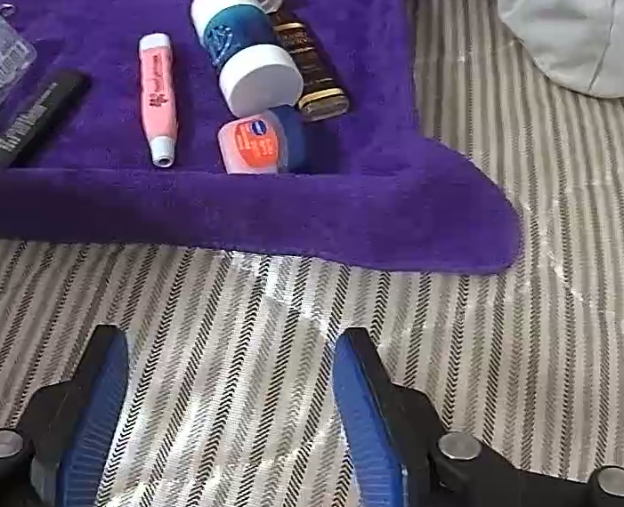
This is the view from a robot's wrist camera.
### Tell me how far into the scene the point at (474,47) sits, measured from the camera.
28.5 cm

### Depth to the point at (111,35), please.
28.9 cm

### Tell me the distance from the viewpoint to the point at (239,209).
19.9 cm

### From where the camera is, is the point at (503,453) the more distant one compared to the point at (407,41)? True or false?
False

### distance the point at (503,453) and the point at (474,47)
21.4 cm

